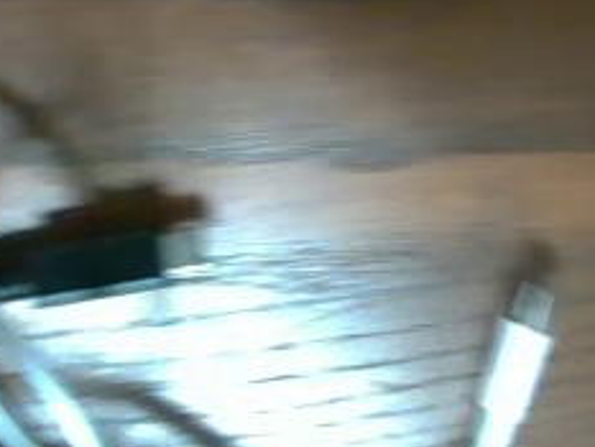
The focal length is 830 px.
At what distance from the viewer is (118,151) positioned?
0.129 m

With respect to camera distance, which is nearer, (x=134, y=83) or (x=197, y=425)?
(x=134, y=83)

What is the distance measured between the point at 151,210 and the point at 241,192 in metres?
0.015

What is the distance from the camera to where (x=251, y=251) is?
0.136 m

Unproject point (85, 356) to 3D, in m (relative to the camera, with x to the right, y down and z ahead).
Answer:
(-0.036, 0.022, 0.141)

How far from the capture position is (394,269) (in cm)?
13.8

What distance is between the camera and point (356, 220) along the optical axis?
135mm

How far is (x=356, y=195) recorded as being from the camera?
0.133 metres

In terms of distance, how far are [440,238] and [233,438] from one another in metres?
0.051

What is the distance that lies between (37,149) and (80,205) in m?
0.011

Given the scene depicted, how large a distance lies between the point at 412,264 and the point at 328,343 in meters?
0.020

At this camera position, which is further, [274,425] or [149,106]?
[274,425]

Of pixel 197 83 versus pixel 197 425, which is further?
pixel 197 425

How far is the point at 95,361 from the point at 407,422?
5.6cm

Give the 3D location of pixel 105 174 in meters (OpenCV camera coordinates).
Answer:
(-0.030, -0.008, 0.130)

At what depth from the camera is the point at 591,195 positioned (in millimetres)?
134

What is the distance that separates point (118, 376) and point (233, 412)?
0.021 metres

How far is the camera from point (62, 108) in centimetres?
12.7

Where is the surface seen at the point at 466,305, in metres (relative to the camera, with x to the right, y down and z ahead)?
(0.029, 0.014, 0.141)

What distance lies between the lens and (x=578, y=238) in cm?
13.7

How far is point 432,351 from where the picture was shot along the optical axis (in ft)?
0.471
